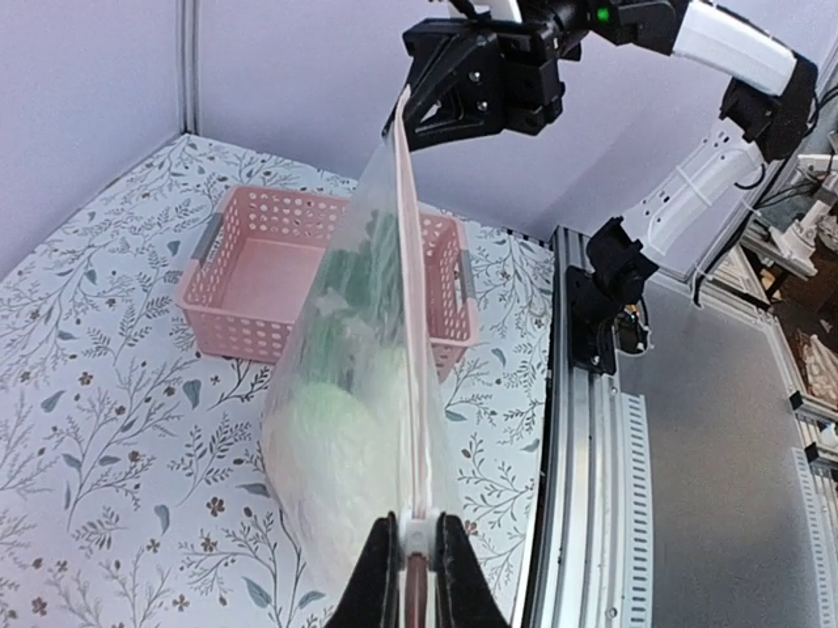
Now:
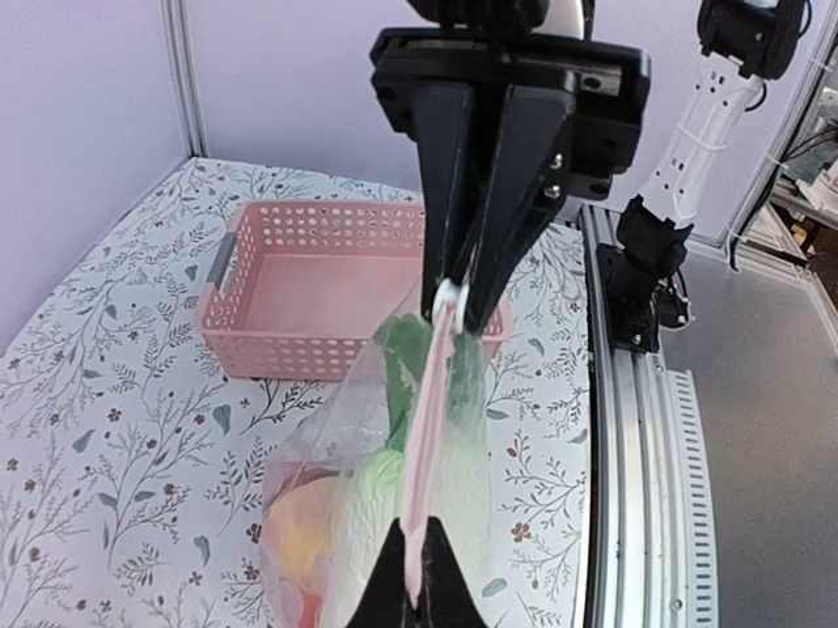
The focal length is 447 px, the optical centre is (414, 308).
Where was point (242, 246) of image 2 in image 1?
[228, 228]
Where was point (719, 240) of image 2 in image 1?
[686, 275]
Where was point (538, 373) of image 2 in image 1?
[498, 382]
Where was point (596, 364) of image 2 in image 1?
[554, 379]
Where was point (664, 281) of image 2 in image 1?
[628, 309]
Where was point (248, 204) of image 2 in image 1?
[237, 188]
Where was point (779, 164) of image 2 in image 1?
[753, 210]
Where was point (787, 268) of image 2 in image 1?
[749, 310]
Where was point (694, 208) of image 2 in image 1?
[668, 243]
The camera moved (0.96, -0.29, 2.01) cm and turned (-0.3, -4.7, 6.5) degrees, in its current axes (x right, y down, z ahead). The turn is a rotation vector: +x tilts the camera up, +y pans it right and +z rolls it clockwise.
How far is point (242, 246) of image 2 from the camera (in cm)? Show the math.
Same point in image 1: (228, 228)
Lens distortion: too large to triangulate
Depth by eye ≈ 49.3 cm
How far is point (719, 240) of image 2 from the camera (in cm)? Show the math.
Same point in image 1: (686, 275)
Lens distortion: too large to triangulate
Depth by eye ≈ 67.5 cm
